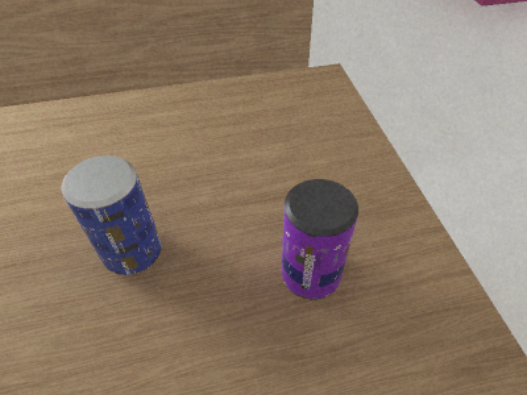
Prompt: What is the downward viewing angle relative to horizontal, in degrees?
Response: 49

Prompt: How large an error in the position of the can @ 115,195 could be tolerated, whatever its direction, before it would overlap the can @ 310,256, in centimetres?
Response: 14

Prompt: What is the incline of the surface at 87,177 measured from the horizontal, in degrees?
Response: 0

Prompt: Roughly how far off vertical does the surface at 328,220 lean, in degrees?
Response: 90

